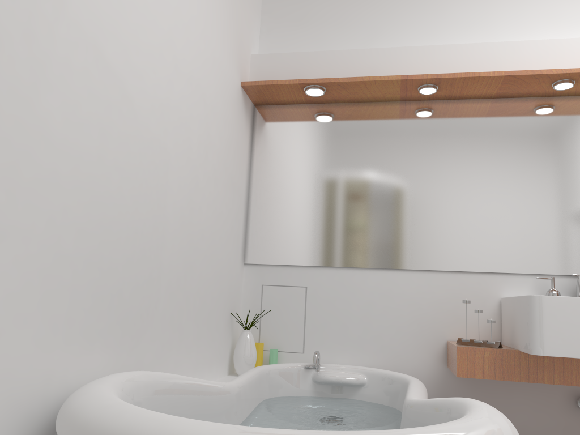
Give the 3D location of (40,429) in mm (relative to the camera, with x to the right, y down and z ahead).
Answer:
(-563, 478, 1134)

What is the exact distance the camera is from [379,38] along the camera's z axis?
274 centimetres

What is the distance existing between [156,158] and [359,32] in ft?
5.30

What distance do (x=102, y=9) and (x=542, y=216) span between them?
209cm

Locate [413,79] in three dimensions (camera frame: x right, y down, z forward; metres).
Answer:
(0.59, -0.66, 2.39)

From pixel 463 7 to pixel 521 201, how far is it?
3.58 ft

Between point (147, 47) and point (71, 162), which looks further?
point (147, 47)

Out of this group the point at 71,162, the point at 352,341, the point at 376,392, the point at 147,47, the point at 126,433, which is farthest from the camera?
the point at 352,341

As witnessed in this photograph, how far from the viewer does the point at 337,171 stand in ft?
8.70

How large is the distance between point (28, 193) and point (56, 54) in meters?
0.34

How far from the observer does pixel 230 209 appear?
7.95 feet

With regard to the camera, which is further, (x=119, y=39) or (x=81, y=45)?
(x=119, y=39)

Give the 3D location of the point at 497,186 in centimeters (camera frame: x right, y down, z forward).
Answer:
(102, -15, 248)

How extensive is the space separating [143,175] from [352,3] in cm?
183

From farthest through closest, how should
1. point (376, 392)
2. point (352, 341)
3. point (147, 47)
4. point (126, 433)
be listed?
point (352, 341) → point (376, 392) → point (147, 47) → point (126, 433)

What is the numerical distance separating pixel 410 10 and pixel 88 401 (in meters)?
2.54

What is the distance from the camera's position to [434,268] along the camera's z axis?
2.47 metres

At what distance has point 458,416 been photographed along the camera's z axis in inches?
45.7

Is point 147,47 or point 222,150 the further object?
point 222,150

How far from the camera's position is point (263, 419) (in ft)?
5.91

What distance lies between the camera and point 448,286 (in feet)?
8.04

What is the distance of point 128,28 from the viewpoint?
4.85ft

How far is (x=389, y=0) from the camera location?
2772mm
